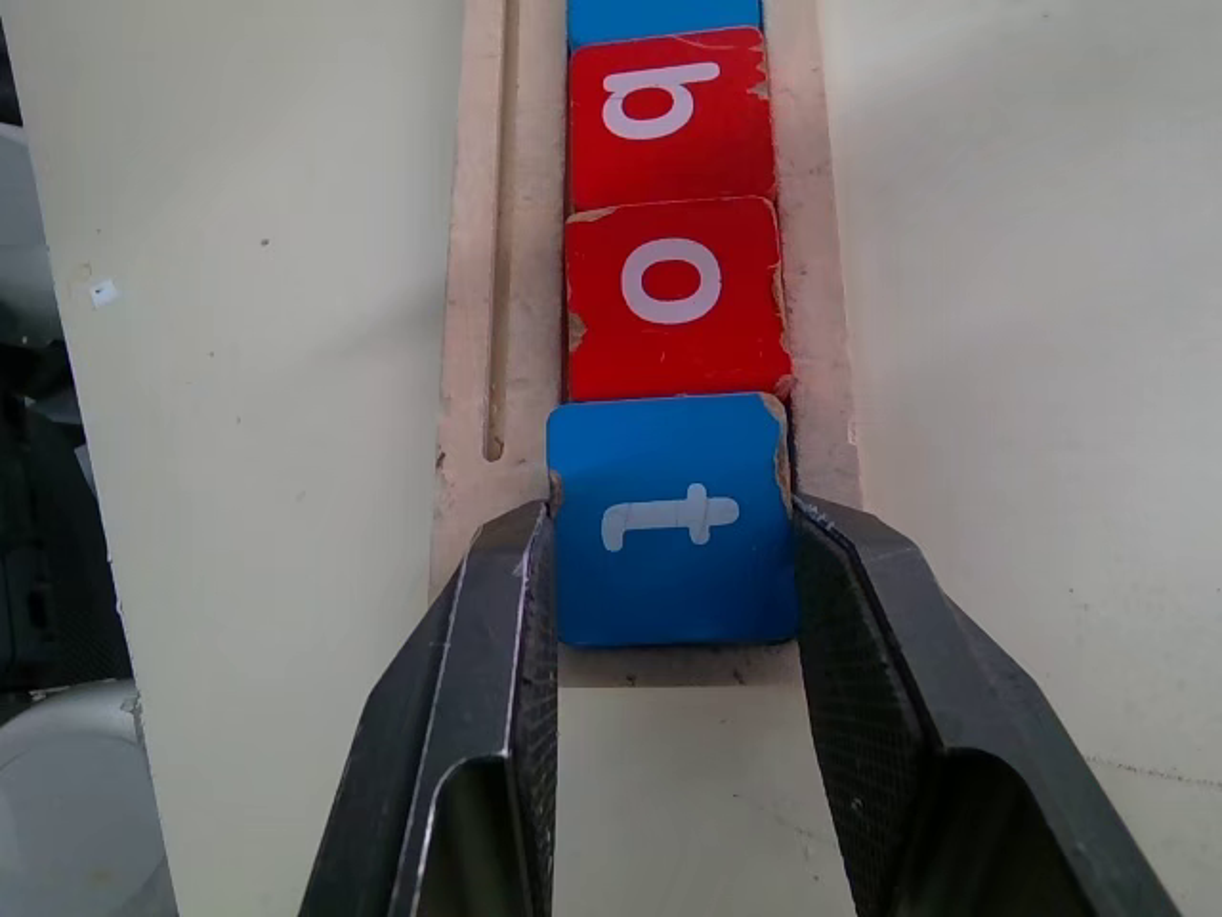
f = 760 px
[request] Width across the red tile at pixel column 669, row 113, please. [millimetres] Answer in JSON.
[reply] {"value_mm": 32}
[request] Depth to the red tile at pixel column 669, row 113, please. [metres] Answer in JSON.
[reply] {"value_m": 0.120}
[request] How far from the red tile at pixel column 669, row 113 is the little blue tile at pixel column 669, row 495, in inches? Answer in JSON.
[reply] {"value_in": 2.5}
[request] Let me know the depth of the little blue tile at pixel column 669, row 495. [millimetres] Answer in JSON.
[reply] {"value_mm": 97}
